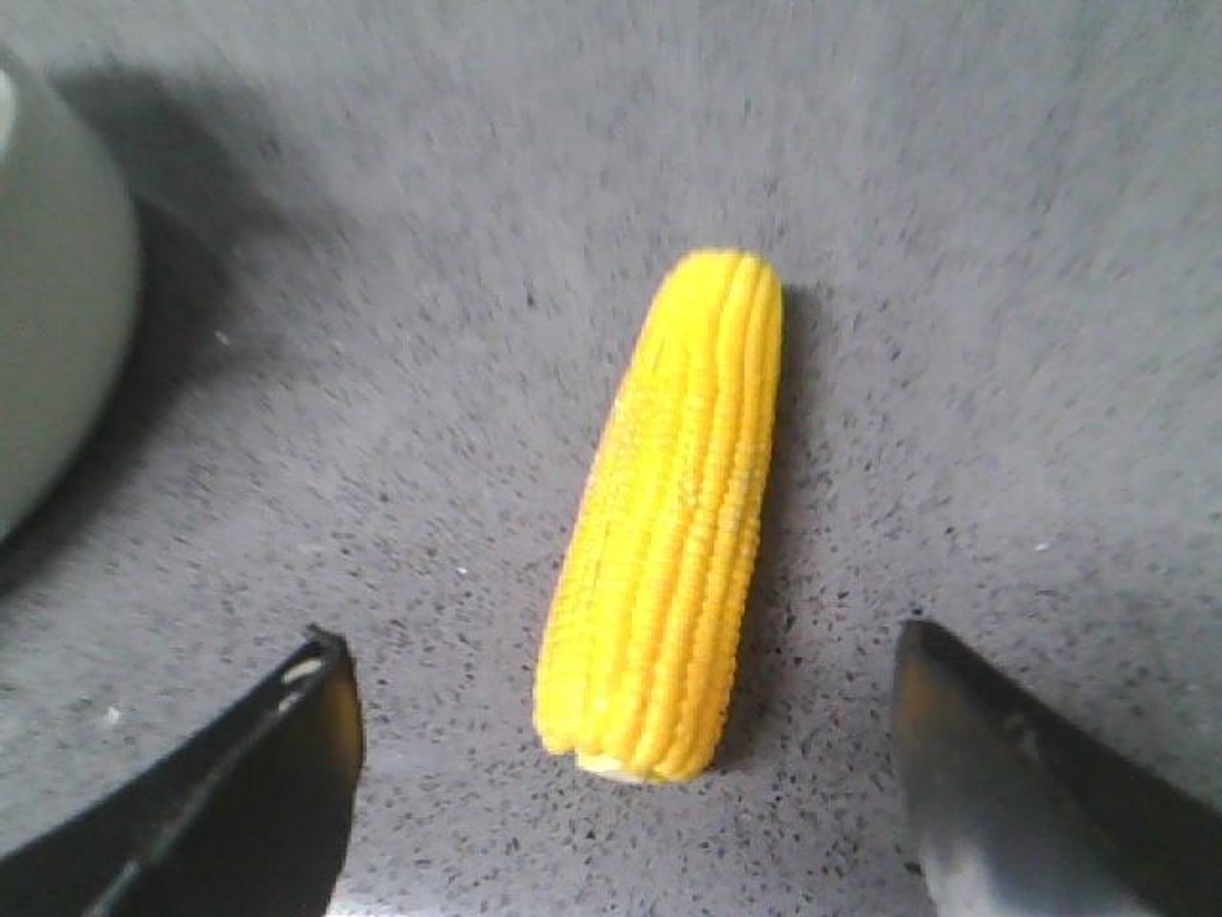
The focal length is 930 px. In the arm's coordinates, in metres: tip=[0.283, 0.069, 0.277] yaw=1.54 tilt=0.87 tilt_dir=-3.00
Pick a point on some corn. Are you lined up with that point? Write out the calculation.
Corn: at (638, 650)
Going straight down, the gripper lands at: (742, 826)
Error right in the image ≈ -0.018 m
Error up in the image ≈ 0.035 m
Image right, in the arm's axes = (cos(yaw), sin(yaw)) = (cos(1.54), sin(1.54)) = (0.031, 1.000)
Image up, in the arm's axes = (-sin(yaw), cos(yaw)) = (-1.000, 0.031)
Move = error right × image right + error up × image up = -0.018 × (0.031, 1.000) + 0.035 × (-1.000, 0.031) = (-0.036, -0.017) m
New position = tip + move = (0.283, 0.069) + (-0.036, -0.017) = (0.247, 0.052) m
Distance to move = √((-0.036)² + (-0.017)²) = 0.040 m
Lined up (within 0.02 m)? 0.040 ≥ 0.02, so no
